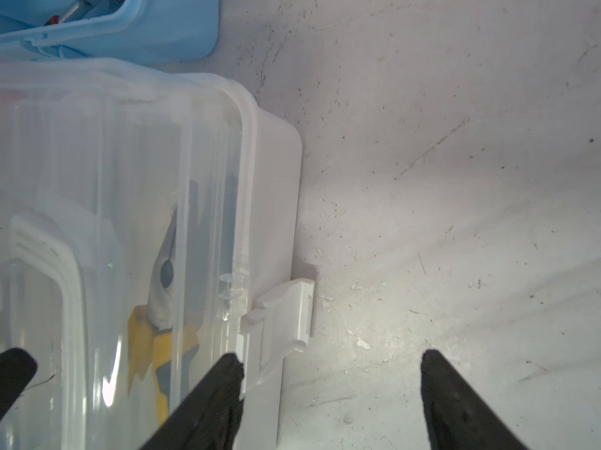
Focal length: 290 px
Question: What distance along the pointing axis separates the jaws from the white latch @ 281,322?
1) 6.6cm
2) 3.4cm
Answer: 1

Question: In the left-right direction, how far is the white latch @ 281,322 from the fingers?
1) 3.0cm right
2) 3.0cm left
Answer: 2

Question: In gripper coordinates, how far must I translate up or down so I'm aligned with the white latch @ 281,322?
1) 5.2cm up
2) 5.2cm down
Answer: 2

